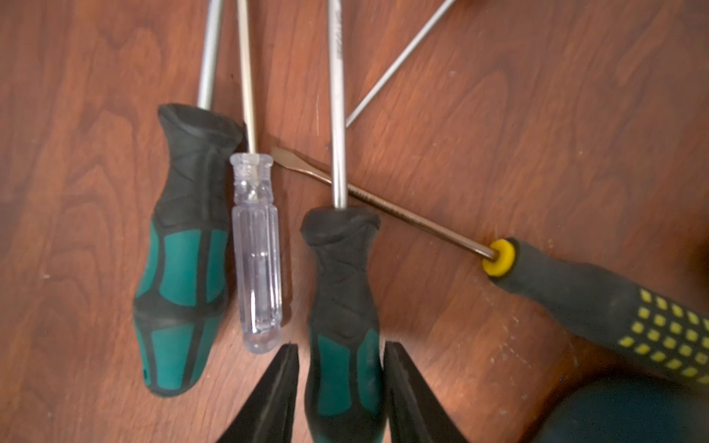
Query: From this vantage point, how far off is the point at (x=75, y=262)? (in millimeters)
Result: 109
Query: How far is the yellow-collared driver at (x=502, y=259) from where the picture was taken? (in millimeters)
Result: 96
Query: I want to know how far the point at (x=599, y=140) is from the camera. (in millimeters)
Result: 103
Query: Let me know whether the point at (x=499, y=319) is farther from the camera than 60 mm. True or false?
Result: true
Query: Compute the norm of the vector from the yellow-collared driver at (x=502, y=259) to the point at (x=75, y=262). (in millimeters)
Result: 180
